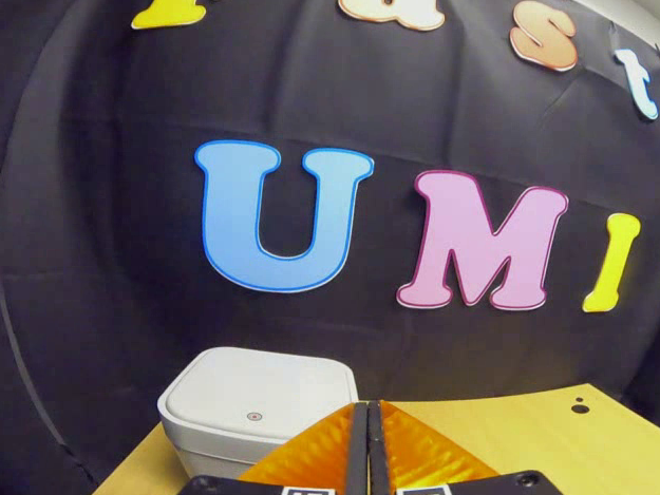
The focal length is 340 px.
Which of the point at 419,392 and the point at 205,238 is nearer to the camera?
the point at 205,238

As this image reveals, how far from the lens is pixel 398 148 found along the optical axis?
61.8cm

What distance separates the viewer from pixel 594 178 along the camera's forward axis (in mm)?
603

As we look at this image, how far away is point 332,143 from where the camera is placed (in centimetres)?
61.9

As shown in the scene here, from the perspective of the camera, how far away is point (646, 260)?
64.1 centimetres

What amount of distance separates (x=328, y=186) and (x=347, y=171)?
0.048m

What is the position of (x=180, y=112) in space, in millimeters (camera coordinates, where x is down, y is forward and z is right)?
(-306, 595, -316)

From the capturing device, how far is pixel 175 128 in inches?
23.69

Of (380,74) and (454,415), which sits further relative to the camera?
(454,415)

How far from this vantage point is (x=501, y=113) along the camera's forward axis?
59.0 cm

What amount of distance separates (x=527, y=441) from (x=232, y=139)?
980 mm

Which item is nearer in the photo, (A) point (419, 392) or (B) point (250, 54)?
(B) point (250, 54)

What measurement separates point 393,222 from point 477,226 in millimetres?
178

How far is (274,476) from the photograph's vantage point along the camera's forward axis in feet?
0.252

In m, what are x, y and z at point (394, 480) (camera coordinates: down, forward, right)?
(0.074, 0.071, 0.015)

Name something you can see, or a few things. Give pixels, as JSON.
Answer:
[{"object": "closed bin", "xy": [258, 408]}]

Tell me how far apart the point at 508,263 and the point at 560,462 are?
1.786 ft

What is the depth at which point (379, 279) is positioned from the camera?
67.9cm
